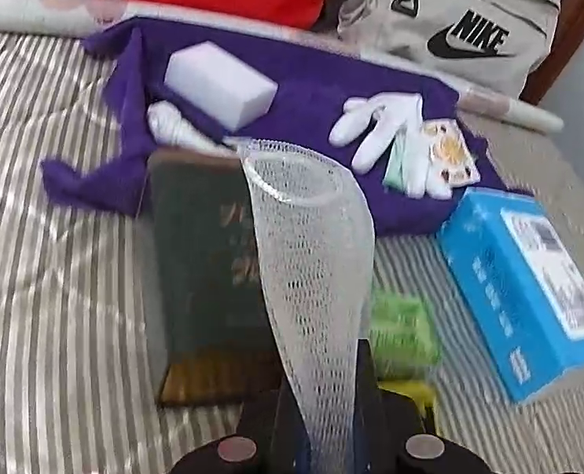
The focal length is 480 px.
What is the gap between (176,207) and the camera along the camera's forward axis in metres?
0.23

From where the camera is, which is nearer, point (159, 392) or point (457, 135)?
point (159, 392)

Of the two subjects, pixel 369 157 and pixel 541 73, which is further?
pixel 541 73

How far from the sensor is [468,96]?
22.34 inches

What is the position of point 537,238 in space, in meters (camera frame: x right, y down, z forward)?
(0.188, 0.001, 0.338)

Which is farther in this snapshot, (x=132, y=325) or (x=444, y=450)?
(x=132, y=325)

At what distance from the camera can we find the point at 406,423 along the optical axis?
0.09m

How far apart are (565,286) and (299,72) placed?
1.018 feet

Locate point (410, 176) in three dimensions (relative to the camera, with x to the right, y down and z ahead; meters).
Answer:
(0.098, -0.050, 0.388)

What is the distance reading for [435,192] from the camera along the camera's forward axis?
1.282 feet

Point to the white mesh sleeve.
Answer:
(314, 282)

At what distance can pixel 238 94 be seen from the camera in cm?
35.7

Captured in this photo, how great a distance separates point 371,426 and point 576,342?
0.26 metres

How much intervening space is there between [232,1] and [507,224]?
0.37 meters

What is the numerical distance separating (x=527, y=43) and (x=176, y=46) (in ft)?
1.57

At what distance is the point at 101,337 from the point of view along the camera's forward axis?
0.23 meters

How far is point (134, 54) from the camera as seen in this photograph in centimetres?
34.5

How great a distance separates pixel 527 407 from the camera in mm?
304
